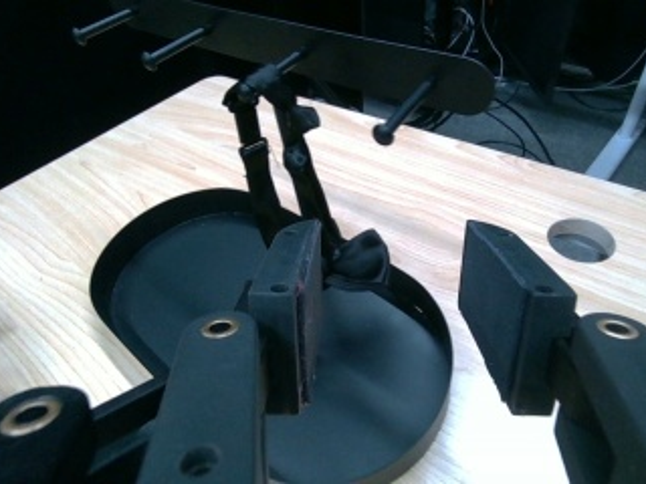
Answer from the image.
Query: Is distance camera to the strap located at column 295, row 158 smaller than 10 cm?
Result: Nope
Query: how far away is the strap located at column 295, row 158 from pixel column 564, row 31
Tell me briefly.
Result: It's about 138.1 cm.
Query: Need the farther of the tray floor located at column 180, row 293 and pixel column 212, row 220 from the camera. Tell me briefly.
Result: Pixel column 212, row 220 is the farther one.
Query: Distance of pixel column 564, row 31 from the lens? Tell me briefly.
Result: 123.7 cm from the camera.
